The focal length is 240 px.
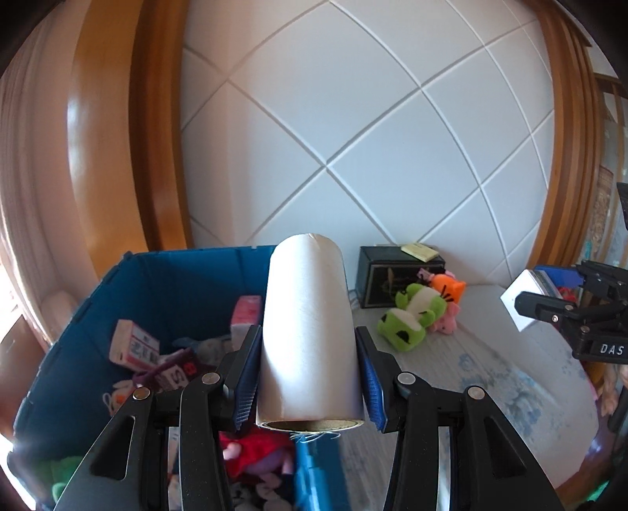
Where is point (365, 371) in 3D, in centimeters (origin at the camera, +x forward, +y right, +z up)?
(9.2, 2.3, -4.2)

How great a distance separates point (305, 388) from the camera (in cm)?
8.4

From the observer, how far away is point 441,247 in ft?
2.774

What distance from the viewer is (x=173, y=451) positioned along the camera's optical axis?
20.3cm

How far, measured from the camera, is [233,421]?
2.42 inches

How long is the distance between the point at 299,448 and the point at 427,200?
2.656ft

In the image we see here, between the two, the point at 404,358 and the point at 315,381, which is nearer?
the point at 315,381

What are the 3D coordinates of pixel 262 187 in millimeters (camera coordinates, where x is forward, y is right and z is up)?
(714, -146, 252)

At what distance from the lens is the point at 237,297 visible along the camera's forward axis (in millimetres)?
551

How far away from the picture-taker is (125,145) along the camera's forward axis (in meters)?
0.456

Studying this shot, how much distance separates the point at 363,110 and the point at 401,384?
74.9cm

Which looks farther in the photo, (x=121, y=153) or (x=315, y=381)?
(x=121, y=153)

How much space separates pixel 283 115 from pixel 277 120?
0.99 inches

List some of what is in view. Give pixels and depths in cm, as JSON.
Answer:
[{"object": "white roll", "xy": [308, 330], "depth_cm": 10.0}, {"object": "blue container", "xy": [156, 275], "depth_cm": 50.3}]

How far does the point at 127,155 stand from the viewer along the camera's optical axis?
47.2 centimetres

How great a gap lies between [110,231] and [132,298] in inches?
13.03

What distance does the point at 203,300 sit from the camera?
544 millimetres

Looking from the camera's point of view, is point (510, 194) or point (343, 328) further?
point (510, 194)
